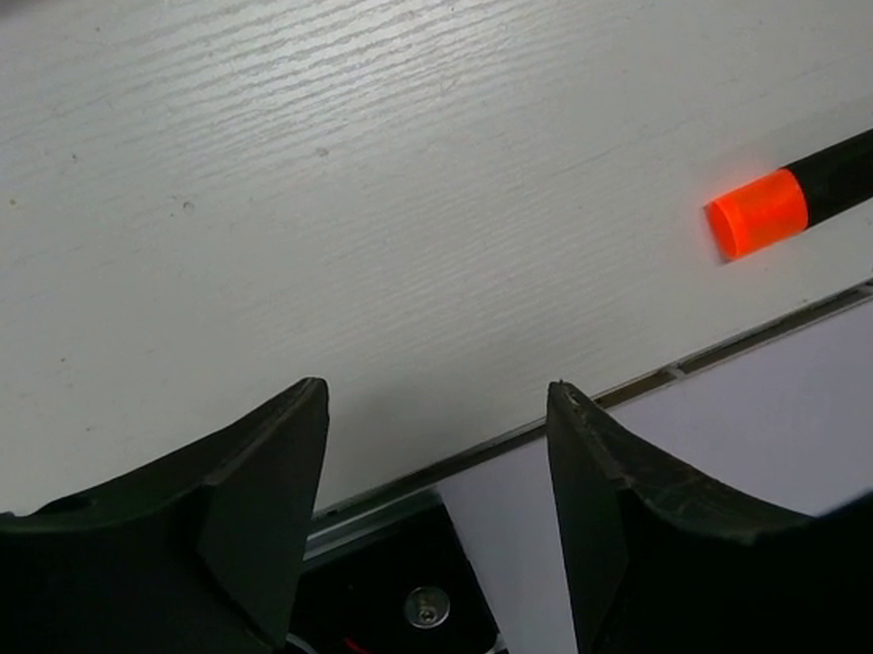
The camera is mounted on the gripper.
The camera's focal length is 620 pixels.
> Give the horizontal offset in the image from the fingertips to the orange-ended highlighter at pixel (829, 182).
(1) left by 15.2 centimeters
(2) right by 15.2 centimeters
(2) right by 15.2 centimeters
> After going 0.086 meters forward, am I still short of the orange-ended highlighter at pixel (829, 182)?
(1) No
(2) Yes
(2) Yes
